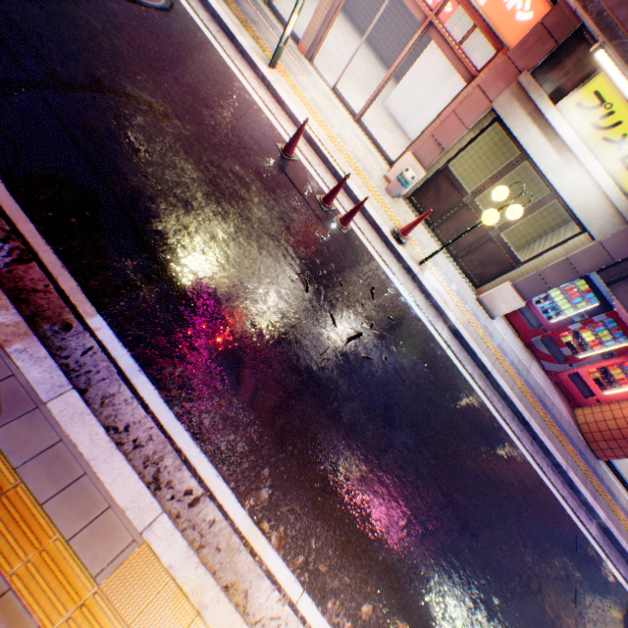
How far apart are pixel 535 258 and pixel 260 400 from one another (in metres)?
7.04

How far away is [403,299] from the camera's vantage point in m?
6.76

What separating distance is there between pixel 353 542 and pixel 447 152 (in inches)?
309

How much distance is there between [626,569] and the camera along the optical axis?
702 cm

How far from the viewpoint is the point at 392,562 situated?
4.04m

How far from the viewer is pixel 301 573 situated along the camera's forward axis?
341 cm

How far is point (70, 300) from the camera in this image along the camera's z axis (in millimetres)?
3309

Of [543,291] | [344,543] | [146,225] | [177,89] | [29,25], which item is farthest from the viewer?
[543,291]

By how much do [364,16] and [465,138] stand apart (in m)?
9.64

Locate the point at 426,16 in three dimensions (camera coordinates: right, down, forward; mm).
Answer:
(2468, -6543, 6898)

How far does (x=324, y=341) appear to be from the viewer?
5004mm

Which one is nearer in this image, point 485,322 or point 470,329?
point 470,329

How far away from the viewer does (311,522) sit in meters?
3.70

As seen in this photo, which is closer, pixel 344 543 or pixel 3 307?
pixel 3 307

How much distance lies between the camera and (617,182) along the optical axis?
5.80 m

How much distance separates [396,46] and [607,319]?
1214 cm

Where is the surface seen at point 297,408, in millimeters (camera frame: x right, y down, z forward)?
(-219, 1278, 4238)

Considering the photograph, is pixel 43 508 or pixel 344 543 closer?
pixel 43 508

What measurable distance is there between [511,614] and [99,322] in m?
7.04

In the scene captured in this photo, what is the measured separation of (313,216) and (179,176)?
8.26 feet

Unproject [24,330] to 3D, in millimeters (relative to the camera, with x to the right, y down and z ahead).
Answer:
(-2606, 146, 2822)

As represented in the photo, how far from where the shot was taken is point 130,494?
275 centimetres

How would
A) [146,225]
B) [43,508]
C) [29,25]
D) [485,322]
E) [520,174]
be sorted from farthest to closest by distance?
[520,174] → [485,322] → [29,25] → [146,225] → [43,508]
